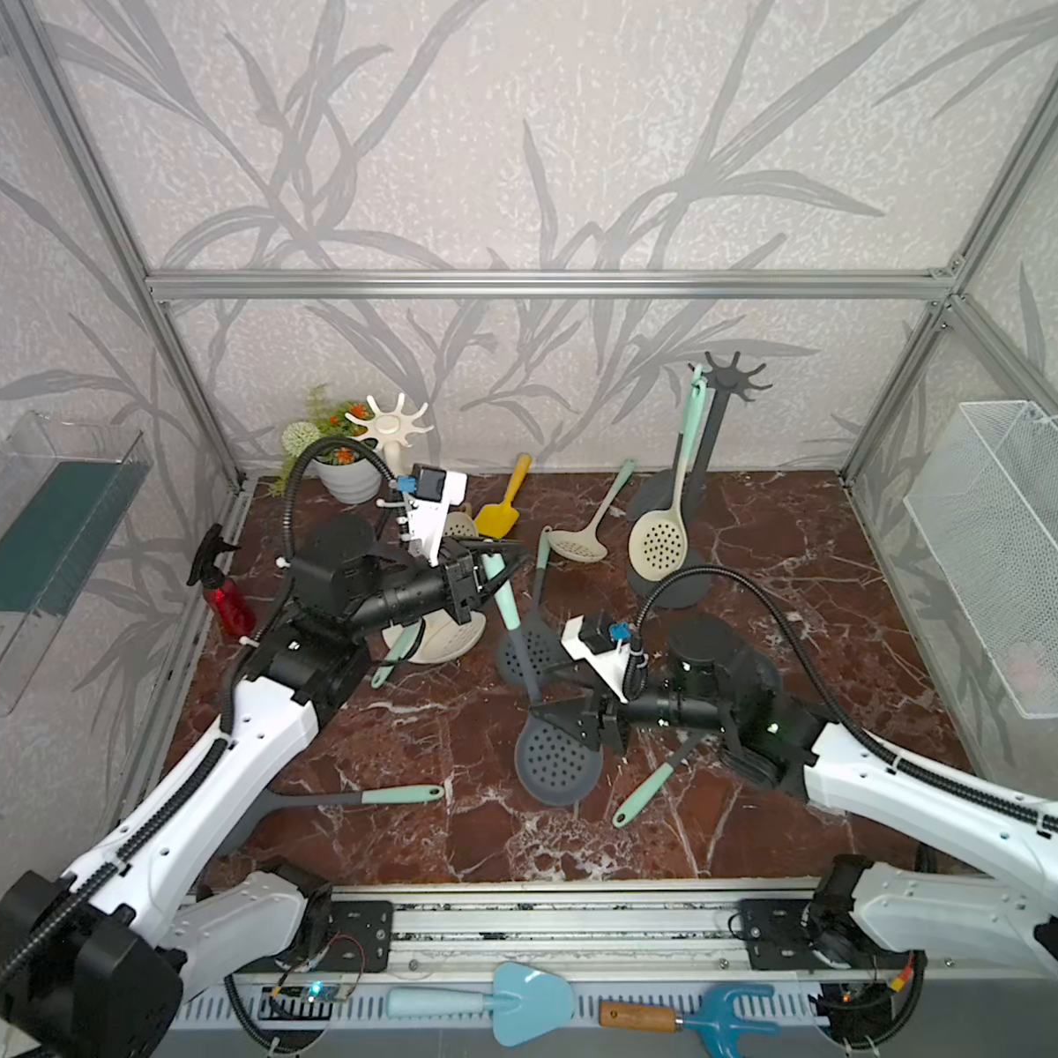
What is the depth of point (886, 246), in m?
0.941
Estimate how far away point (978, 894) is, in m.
0.538
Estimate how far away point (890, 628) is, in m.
1.020
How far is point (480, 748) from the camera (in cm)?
89.5
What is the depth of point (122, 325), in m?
0.938
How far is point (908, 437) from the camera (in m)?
1.120
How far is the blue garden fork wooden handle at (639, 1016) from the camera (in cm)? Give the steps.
Edge pixels: (597, 1010), (681, 1021)
True span ≈ 8.8 cm
Apparent span = √((681 - 597)² + (1021 - 1010)²) = 85 px
Focal length ≈ 650 px
Distance = focal length · true span / apparent span = 650 · 8.8 / 85 = 67.3 cm
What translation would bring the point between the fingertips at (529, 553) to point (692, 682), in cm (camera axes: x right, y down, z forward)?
14.6, 11.5, -7.6
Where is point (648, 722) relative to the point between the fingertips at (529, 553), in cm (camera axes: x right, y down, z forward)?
11.7, 16.7, -2.2
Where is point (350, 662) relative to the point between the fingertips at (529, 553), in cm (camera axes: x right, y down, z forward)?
-15.4, 8.9, -11.4
